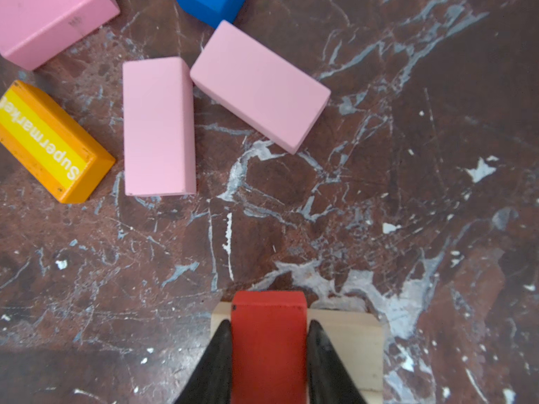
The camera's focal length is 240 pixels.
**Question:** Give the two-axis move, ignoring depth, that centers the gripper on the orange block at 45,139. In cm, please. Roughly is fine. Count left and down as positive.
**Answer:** [+11, -6]

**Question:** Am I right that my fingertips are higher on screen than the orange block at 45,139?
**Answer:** no

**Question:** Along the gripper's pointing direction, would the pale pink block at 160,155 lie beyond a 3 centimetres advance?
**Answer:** yes

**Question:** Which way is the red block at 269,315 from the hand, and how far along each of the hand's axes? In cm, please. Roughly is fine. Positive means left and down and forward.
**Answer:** [+0, -1, +0]

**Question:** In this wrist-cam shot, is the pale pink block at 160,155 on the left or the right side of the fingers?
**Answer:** left

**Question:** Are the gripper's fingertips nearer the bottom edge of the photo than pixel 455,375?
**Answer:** no

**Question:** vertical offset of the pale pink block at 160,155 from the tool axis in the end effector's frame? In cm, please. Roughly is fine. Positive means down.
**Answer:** -5

